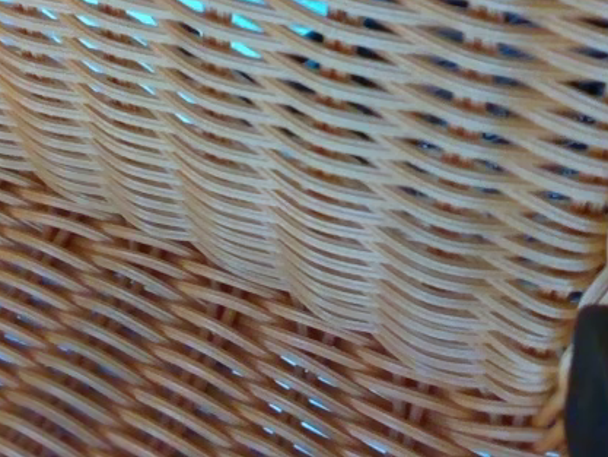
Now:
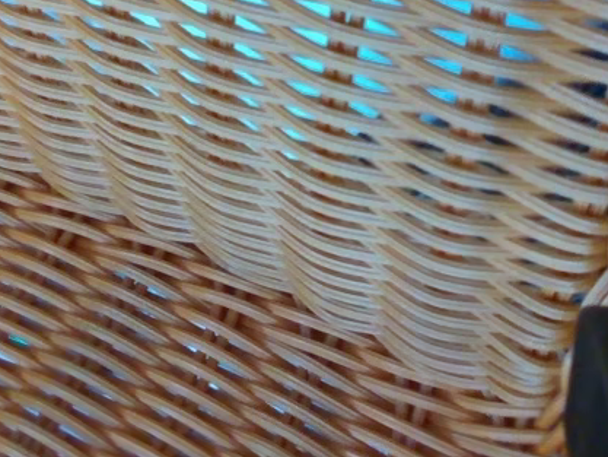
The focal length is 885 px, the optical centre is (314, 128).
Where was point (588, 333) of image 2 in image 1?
on the gripper
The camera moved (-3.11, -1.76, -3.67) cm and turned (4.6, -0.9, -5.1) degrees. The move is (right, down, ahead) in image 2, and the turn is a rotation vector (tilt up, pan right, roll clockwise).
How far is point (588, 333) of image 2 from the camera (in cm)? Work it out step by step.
Same point in image 1: it moves with the camera, so can't triangulate
Depth: about 11.7 cm
